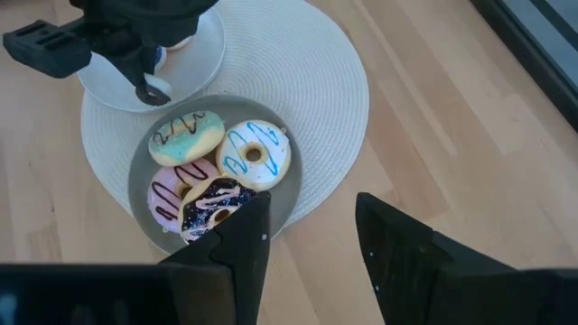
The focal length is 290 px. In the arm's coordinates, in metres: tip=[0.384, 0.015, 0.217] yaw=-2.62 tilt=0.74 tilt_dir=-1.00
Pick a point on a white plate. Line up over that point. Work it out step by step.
White plate: pixel (190, 69)
Spot straight below the gripper: (307, 255)
Error right in the picture ≈ -0.153 m
Error up in the picture ≈ 0.238 m
Picture right, in the arm's axes = (cos(yaw), sin(yaw)) = (cos(-2.62), sin(-2.62)) = (-0.867, -0.498)
Picture up, in the arm's axes = (-sin(yaw), cos(yaw)) = (0.498, -0.867)
Move = error right × picture right + error up × picture up = -0.153 × (-0.867, -0.498) + 0.238 × (0.498, -0.867) = (0.251, -0.130) m
Goal = tip + move = (0.384, 0.015) + (0.251, -0.130) = (0.635, -0.115) m
Distance to move = √(0.251² + (-0.130)²) = 0.283 m
Lined up before the move (within 0.02 m)? 0.283 ≥ 0.02, so no
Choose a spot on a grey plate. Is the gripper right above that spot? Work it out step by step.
Grey plate: pixel (237, 109)
Spot straight below the gripper: (307, 255)
Error right in the picture ≈ -0.084 m
Error up in the picture ≈ 0.174 m
Picture right, in the arm's axes = (cos(yaw), sin(yaw)) = (cos(-2.62), sin(-2.62)) = (-0.867, -0.498)
Picture up, in the arm's axes = (-sin(yaw), cos(yaw)) = (0.498, -0.867)
Move = error right × picture right + error up × picture up = -0.084 × (-0.867, -0.498) + 0.174 × (0.498, -0.867) = (0.159, -0.109) m
Goal = tip + move = (0.384, 0.015) + (0.159, -0.109) = (0.543, -0.094) m
Distance to move = √(0.159² + (-0.109)²) = 0.193 m
Lined up (within 0.02 m)? 0.193 ≥ 0.02, so no
